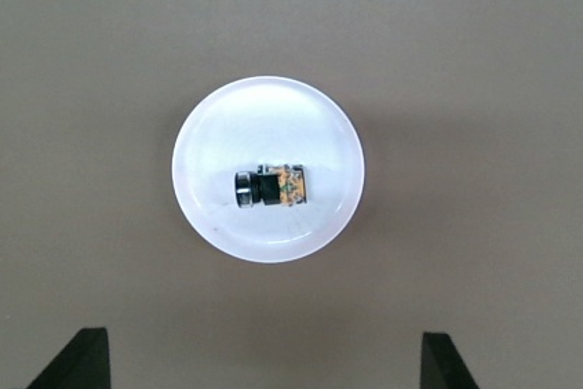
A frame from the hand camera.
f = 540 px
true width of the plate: 0.185 metres.
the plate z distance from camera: 0.521 metres.
